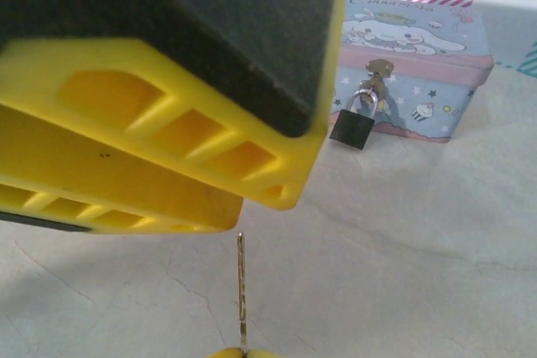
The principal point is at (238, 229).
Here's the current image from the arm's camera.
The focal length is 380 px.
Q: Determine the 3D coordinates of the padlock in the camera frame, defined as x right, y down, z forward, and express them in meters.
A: (0.101, -0.090, 0.332)
